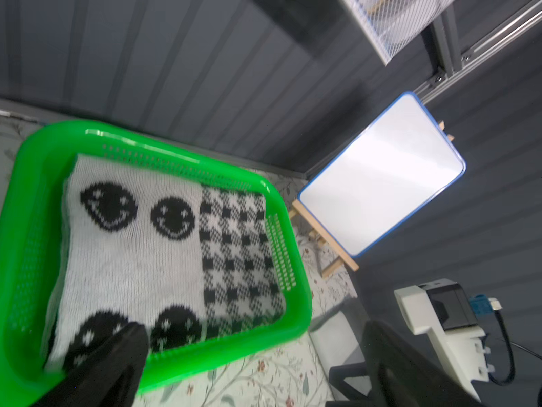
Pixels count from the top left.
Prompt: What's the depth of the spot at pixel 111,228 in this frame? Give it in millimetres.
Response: 252 millimetres

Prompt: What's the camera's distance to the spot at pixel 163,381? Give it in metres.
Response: 0.192 metres

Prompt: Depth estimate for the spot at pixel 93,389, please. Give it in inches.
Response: 2.5 inches

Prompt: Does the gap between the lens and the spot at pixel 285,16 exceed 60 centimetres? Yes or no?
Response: No

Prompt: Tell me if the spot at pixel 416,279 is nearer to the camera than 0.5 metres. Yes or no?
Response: No

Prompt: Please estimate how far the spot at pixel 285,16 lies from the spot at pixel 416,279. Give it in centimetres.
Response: 65.0 centimetres

